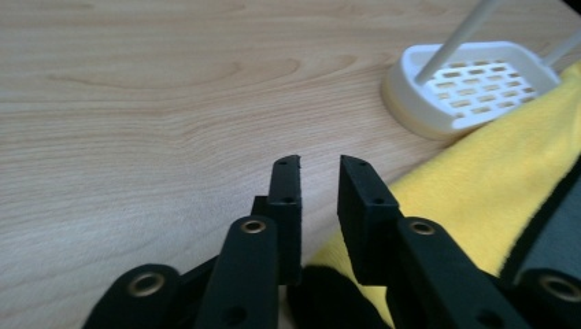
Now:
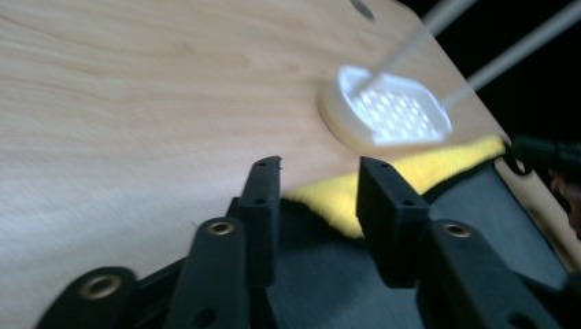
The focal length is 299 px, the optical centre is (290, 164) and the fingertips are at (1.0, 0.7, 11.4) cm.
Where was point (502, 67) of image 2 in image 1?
out of view
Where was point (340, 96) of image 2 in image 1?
[404, 82]
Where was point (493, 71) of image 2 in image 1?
out of view
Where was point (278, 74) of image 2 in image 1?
[334, 72]
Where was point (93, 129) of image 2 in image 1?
[158, 168]
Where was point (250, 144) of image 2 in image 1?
[309, 155]
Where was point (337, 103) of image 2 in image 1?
[402, 91]
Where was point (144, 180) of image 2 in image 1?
[207, 209]
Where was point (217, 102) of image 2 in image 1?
[271, 116]
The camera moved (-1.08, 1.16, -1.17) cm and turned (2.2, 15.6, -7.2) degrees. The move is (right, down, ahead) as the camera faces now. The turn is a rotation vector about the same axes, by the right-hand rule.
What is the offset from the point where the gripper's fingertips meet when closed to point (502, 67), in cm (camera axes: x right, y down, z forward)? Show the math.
Same point in image 1: out of view, so can't triangulate
Depth ≈ 27.2 cm
Right of the camera ≈ 19.5 cm
Down from the camera ≈ -9.0 cm
From the fingertips = (right, down, depth) − fingertips = (19.5, -9.0, 27.2) − (1.0, 0.7, 11.4) = (18.5, -9.7, 15.8) cm
Would closing now pinch that exact spot? no
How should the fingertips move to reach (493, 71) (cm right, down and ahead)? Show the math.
Same point in image 1: out of view, so can't triangulate
Depth ≈ 27.6 cm
Right of the camera ≈ 19.0 cm
Down from the camera ≈ -8.7 cm
From the fingertips = (right, down, depth) − fingertips = (19.0, -8.7, 27.6) − (1.0, 0.7, 11.4) = (18.0, -9.4, 16.2) cm
Would closing now pinch that exact spot? no
